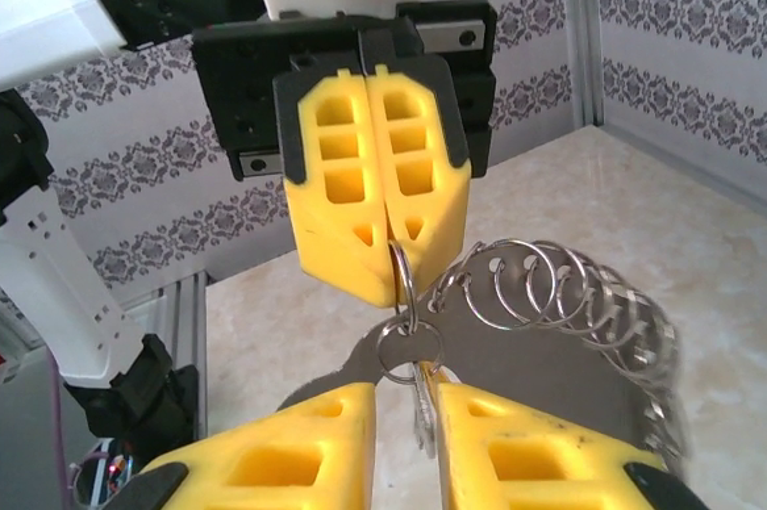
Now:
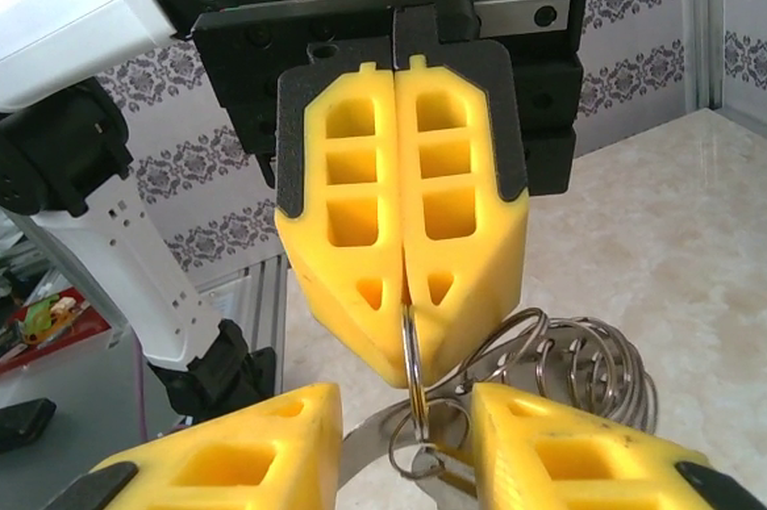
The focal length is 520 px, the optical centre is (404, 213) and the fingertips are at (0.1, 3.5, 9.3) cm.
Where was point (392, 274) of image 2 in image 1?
[379, 220]
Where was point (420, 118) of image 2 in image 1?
[387, 111]
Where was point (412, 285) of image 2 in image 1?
[394, 228]
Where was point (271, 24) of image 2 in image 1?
[258, 39]
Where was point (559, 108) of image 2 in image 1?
[479, 109]
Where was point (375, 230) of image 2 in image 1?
[362, 191]
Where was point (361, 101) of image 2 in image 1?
[340, 98]
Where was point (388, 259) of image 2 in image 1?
[375, 210]
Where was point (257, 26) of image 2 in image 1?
[246, 41]
